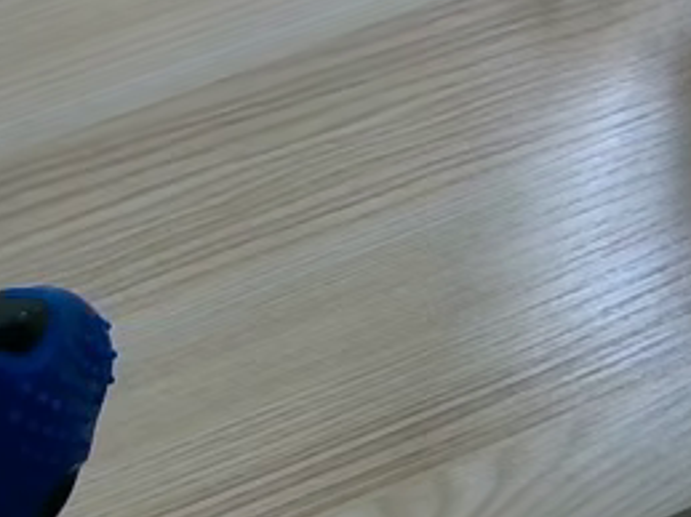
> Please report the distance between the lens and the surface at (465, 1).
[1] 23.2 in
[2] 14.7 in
2
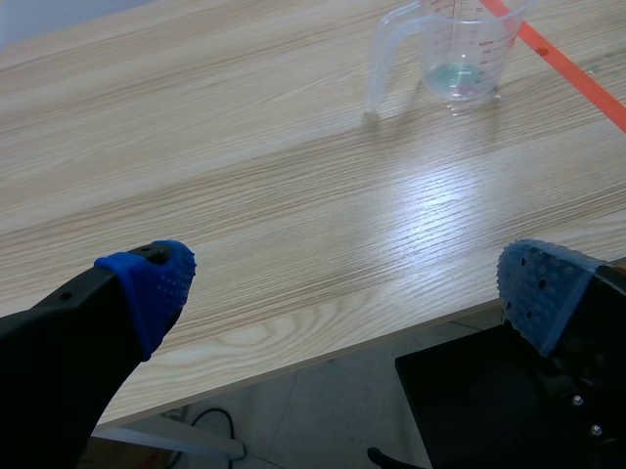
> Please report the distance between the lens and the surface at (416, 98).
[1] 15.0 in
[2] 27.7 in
1
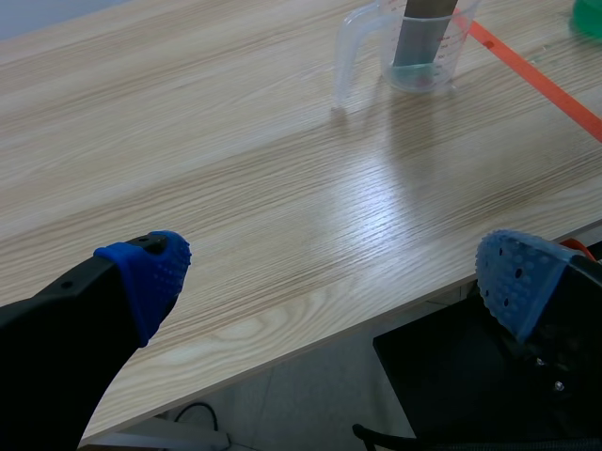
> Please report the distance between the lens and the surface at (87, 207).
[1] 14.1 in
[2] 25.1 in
1
